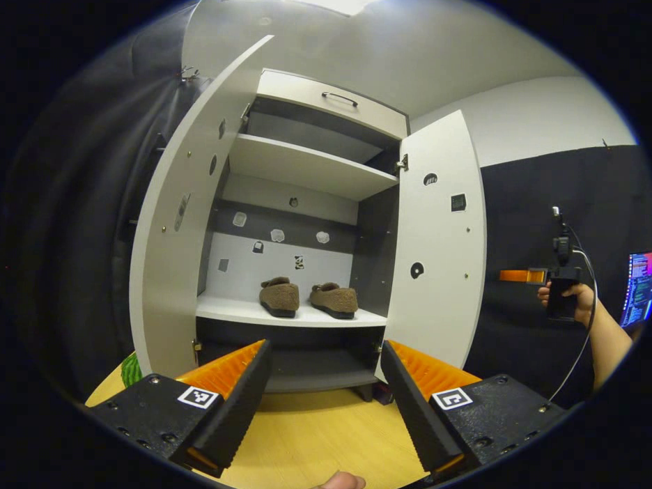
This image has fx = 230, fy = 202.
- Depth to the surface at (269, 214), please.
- Roughly 700 millimeters from the viewpoint.
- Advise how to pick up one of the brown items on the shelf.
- Grip it gently by its sides and lift straight up
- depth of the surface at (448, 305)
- It's 361 millimeters away.
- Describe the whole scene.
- A white cabinet with both doors open stands against a wall, with a pair of brown shoes on one of its shelves. Black gripper jaws with orange pads and printed markers reach in from the bottom of the view. On the right, a person's hand holds a black device with an orange part in front of dark fabric, near a lit screen.
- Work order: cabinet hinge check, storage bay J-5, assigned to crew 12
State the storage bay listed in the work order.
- The storage bay listed is J-5.
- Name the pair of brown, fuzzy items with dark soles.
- A pair of shoes
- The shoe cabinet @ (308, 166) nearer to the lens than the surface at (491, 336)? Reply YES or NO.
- YES.
